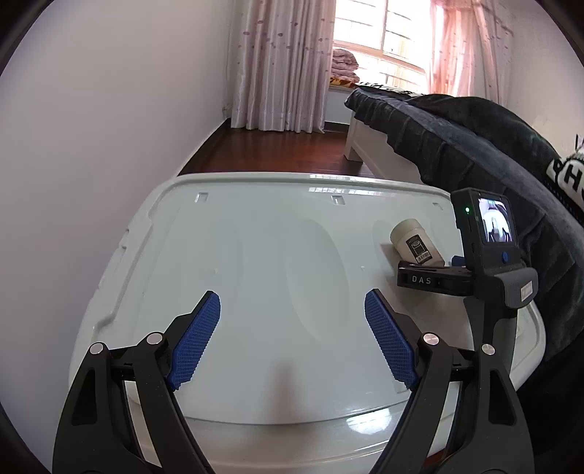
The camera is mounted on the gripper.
The range from the camera to the pale jar at pixel [416, 246] is 239 mm.
As for the white plastic lid at pixel [256, 263] and the bed at pixel [420, 139], the farther away is the bed.
The spot at [381, 234] lies at roughly 307 mm from the camera.
The photo places the spot at [379, 69] at a depth of 1930 mm.
